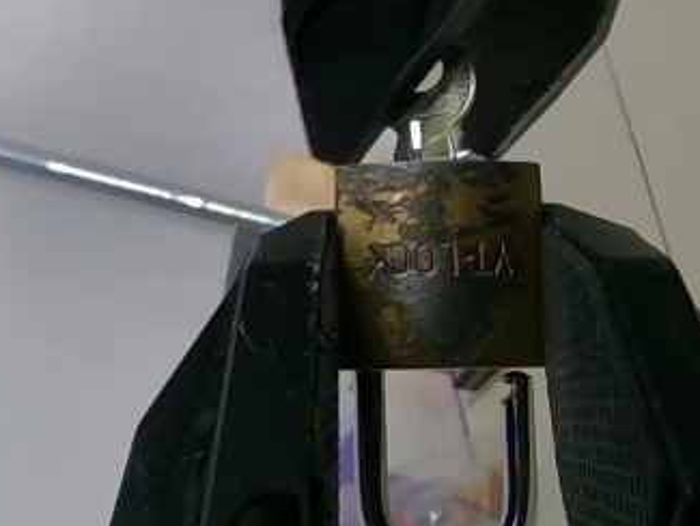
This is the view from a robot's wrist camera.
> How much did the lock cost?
The photo doesn't show what it cost.
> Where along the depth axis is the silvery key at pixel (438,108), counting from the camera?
10.8 cm
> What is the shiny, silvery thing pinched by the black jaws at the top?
A key
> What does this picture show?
A worn, upside-down padlock with its shackle open is held between two black gripper fingers while another black gripper holds the key at its top.
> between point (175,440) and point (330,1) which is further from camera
point (330,1)
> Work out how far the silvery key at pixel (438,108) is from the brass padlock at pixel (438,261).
2.3 cm
